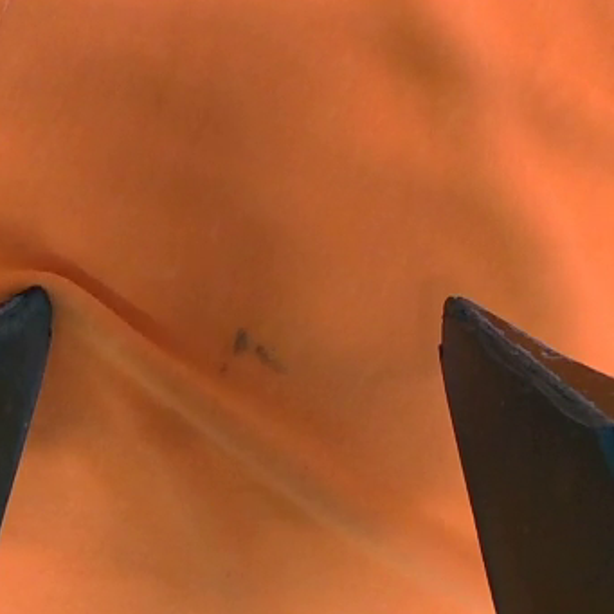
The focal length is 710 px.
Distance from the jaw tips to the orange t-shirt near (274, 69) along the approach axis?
0.040 m
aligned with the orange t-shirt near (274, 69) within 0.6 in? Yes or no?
no
